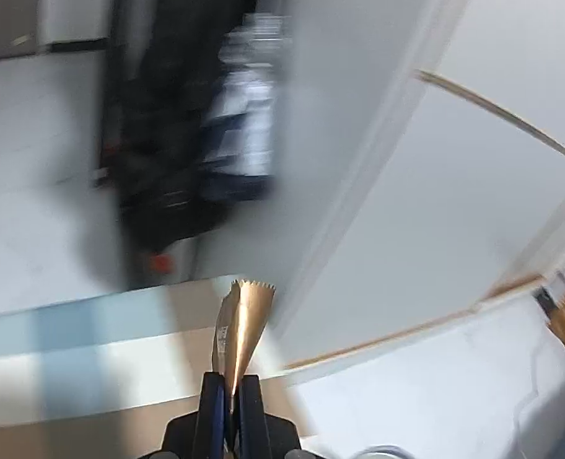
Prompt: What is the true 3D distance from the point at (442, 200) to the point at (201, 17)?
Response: 375 millimeters.

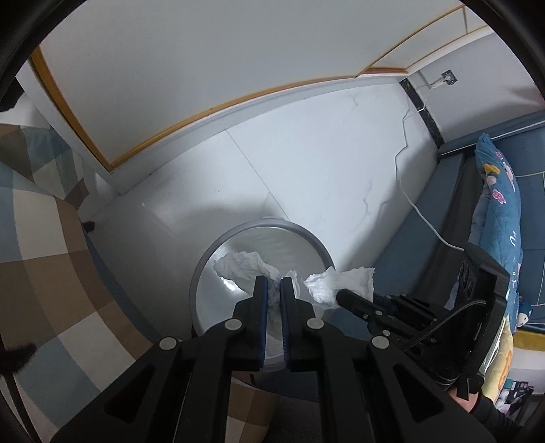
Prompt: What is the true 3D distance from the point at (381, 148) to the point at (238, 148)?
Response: 590 millimeters.

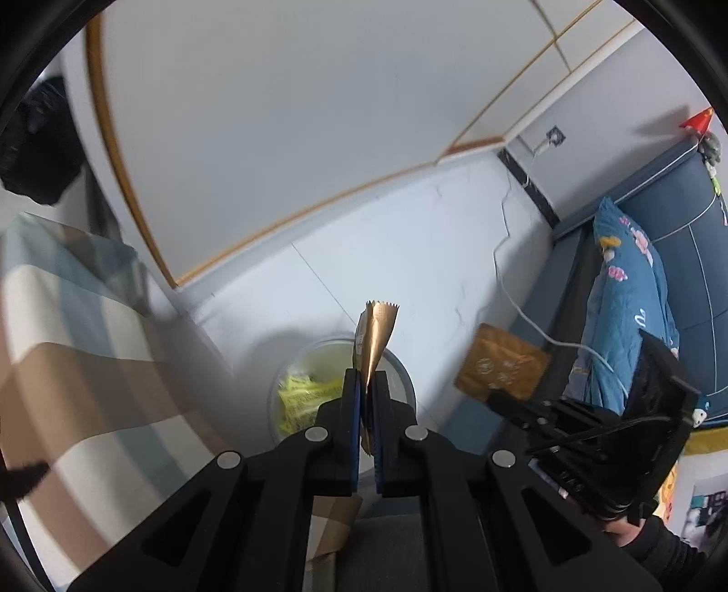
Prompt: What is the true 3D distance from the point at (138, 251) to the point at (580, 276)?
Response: 1087 millimeters.

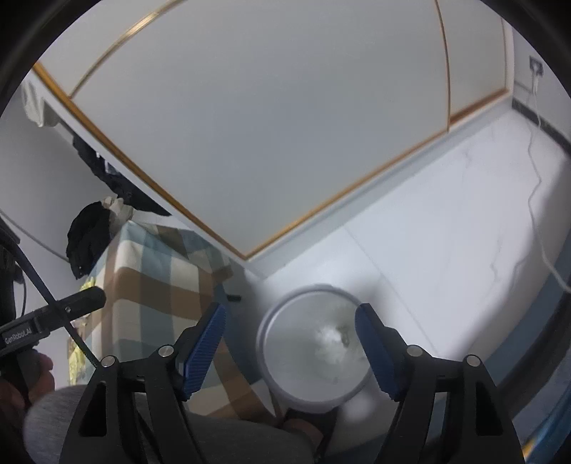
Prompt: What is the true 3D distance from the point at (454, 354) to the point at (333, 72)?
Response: 666 millimeters.

